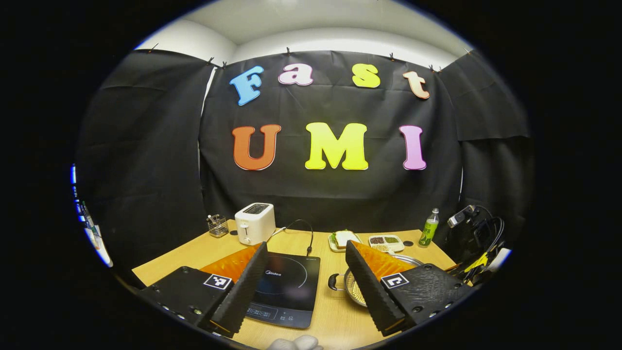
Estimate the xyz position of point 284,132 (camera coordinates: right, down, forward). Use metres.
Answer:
(-0.141, -0.278, 0.810)

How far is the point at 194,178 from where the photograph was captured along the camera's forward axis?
76.5 centimetres

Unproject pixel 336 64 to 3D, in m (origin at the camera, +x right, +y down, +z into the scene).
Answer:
(0.171, -0.822, 0.733)

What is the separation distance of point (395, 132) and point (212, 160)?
1.082 metres

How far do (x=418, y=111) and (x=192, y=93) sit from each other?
56.91 inches

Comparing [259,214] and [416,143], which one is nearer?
[259,214]

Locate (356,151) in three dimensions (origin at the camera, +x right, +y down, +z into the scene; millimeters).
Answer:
(243, -153, 773)

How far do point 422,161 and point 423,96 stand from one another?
20.11 inches

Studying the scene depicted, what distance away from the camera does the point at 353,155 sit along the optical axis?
777 mm

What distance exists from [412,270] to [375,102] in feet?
3.036

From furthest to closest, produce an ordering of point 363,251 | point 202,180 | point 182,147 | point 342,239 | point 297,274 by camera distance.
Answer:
point 202,180 → point 182,147 → point 342,239 → point 297,274 → point 363,251

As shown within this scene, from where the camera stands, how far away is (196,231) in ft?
2.447

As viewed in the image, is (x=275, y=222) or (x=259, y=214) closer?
(x=259, y=214)

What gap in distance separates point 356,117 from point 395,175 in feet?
1.346

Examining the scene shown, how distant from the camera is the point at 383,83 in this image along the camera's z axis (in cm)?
72.2

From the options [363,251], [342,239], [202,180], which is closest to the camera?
[363,251]

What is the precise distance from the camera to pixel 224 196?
0.851m

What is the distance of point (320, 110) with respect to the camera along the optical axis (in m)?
0.787

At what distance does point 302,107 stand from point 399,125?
56.7 cm

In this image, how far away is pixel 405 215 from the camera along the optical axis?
0.749 metres

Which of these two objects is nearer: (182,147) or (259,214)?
(259,214)

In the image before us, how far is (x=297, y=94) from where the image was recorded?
31.10 inches

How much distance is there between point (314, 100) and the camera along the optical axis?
783mm
